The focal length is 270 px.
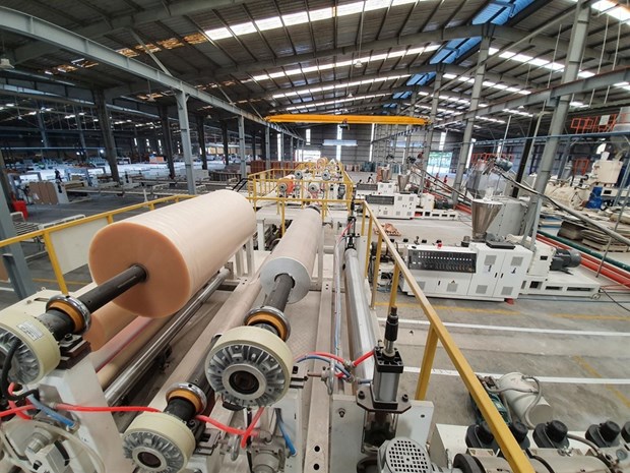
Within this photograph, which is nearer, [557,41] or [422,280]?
[422,280]

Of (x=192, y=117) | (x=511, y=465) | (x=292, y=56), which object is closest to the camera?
(x=511, y=465)

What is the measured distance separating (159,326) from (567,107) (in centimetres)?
1126

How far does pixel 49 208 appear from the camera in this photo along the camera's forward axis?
45.7 ft

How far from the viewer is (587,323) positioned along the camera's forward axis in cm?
584

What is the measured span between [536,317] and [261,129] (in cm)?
3239

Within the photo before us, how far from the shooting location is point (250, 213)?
3.04 metres

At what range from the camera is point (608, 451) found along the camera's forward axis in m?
1.74

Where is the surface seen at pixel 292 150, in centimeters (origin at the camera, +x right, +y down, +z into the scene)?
(-314, -1185, 3666)

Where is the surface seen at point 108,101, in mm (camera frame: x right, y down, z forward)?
(-11340, -7411, 14656)

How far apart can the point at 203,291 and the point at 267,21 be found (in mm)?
9926

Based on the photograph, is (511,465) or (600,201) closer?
(511,465)

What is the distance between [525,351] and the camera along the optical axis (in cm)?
494

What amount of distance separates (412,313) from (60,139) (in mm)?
41483

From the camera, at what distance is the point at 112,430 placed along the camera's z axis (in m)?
1.63

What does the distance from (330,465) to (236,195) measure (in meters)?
2.48

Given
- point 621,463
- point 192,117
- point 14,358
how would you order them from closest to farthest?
1. point 14,358
2. point 621,463
3. point 192,117

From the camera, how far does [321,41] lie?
11469 mm

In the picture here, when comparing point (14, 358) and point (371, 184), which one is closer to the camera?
point (14, 358)

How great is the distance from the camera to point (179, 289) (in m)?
1.83

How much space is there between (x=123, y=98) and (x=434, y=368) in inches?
920

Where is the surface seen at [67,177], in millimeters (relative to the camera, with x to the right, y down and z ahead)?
(-20787, -4951, 22453)

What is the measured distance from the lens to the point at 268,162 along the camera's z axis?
22844mm
